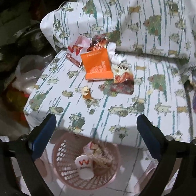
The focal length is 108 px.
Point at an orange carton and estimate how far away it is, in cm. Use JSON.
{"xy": [98, 66], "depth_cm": 36.7}
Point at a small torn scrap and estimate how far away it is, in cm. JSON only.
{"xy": [87, 93], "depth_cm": 32.1}
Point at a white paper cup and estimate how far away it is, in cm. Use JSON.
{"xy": [84, 166], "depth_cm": 34.9}
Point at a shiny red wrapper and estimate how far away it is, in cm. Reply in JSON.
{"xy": [123, 80], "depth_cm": 32.9}
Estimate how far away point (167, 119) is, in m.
0.226
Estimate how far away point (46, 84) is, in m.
0.388
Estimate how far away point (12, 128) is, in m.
0.469
